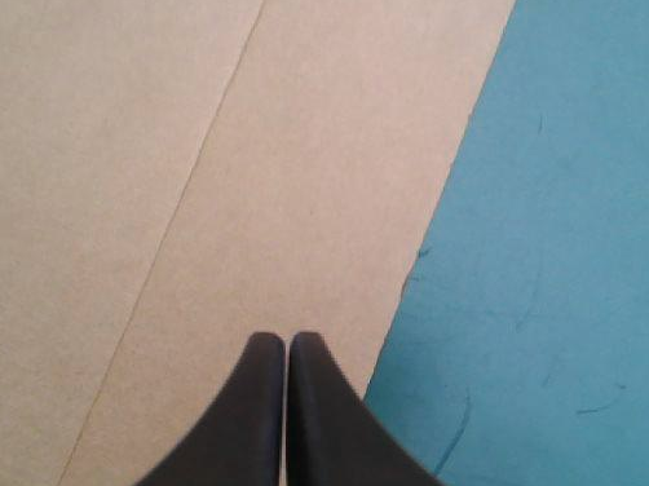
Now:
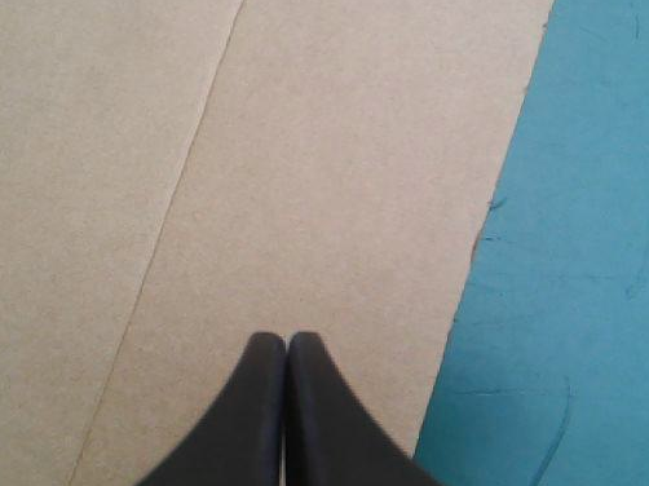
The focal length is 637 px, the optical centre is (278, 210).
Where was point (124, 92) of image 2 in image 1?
[132, 142]
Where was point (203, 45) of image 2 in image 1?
[199, 109]
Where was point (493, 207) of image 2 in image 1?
[420, 255]
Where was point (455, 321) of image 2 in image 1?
[386, 342]
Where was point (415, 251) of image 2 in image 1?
[358, 286]
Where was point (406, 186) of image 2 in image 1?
[354, 234]
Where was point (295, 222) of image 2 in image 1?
[265, 257]
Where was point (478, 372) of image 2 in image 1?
[401, 383]
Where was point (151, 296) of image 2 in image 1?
[145, 311]
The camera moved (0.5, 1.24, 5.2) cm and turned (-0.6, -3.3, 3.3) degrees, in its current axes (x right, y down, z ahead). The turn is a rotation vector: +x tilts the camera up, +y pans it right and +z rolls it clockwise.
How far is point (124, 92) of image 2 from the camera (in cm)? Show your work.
Same point in image 1: (132, 142)
Lens distortion: small
Without the rotation = (132, 142) rotated by (0.6, 3.3, -3.3) degrees = (166, 143)
Disparity in y = 143 - 92 = 51 px
Pixels from centre = 143 - 210 = -67 px
Depth = (focal length * move down - pixels from centre * move ahead) / disparity = (637 * 1.24 - (-67) * 5.2) / 51 = (789.88 - (-348.4)) / 51 = 1138.28 / 51 = 22.3 cm
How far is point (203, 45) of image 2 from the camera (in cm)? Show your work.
Same point in image 1: (199, 109)
Lens distortion: small
Without the rotation = (199, 109) rotated by (0.6, 3.3, -3.3) degrees = (230, 106)
Disparity in y = 106 - 45 = 61 px
Pixels from centre = 106 - 210 = -104 px
Depth = (focal length * move down - pixels from centre * move ahead) / disparity = (637 * 1.24 - (-104) * 5.2) / 61 = (789.88 - (-540.8)) / 61 = 1330.68 / 61 = 21.8 cm
